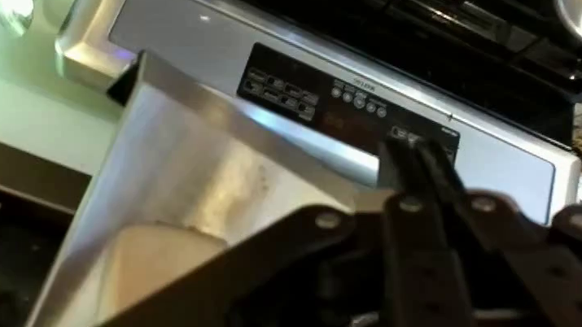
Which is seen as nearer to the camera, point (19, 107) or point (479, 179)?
point (19, 107)

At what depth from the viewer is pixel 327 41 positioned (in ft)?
2.68

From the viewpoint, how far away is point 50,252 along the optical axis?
0.38 m

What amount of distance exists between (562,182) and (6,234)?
790 millimetres

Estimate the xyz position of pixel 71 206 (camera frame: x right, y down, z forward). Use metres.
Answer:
(-0.141, 0.027, 0.389)

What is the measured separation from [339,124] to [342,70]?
79 mm

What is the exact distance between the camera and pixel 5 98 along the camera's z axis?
0.79m

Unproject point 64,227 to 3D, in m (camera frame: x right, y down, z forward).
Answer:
(-0.145, 0.041, 0.390)

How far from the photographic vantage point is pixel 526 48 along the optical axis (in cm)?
90.4

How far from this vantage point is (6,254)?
36.3 centimetres

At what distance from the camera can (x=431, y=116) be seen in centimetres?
84.6

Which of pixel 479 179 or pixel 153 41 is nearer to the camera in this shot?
pixel 153 41

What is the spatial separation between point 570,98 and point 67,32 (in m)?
0.77

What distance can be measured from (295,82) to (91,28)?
0.857 feet

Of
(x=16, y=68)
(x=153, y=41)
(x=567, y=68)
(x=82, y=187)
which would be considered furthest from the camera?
(x=567, y=68)

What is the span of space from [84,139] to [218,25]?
23.6cm

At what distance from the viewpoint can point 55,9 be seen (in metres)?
0.85

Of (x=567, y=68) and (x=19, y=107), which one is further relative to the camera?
(x=567, y=68)

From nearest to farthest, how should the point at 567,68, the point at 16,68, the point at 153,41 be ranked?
the point at 153,41 < the point at 16,68 < the point at 567,68

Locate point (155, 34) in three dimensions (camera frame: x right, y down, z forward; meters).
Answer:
(-0.169, -0.161, 0.738)

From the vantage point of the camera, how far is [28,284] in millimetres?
359

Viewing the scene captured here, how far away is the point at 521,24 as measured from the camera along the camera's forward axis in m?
0.86

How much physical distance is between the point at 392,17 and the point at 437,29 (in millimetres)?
72
